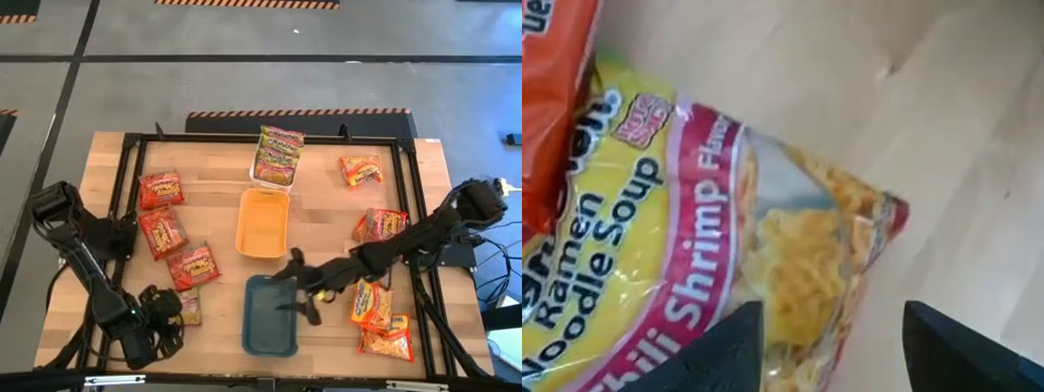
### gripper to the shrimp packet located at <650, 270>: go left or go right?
left

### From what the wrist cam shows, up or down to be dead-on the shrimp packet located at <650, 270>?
up

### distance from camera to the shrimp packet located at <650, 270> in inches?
4.2

